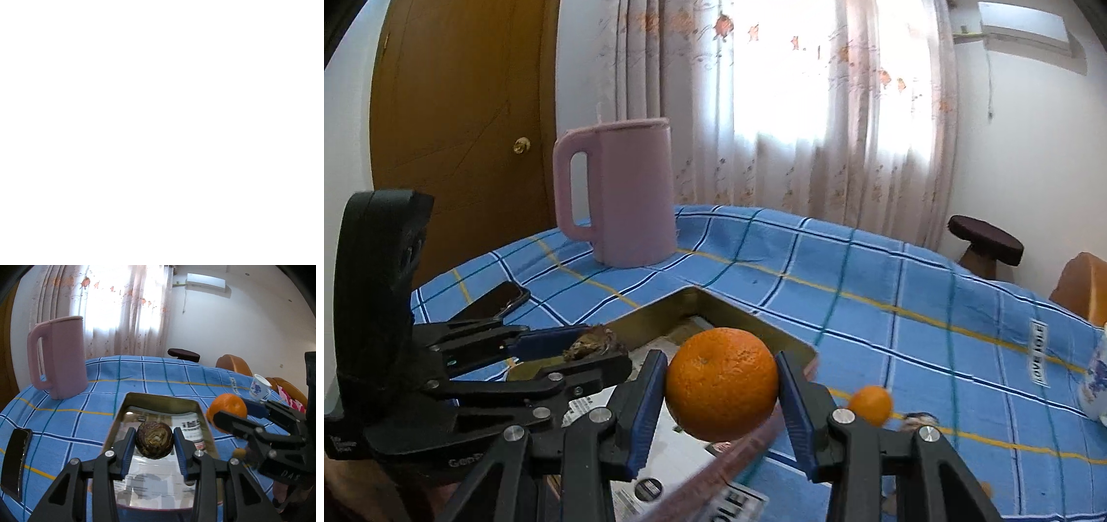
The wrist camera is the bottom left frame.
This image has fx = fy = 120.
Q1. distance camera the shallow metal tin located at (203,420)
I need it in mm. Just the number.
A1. 200

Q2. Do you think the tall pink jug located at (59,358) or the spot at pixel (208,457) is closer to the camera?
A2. spot at pixel (208,457)

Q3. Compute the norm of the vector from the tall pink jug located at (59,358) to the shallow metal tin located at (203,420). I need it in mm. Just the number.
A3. 344

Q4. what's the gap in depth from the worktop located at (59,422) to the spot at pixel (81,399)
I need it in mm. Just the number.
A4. 79

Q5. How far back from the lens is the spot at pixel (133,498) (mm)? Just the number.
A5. 112

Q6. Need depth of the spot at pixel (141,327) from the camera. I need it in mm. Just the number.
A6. 1490

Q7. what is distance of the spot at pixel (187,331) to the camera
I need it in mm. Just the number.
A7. 2169

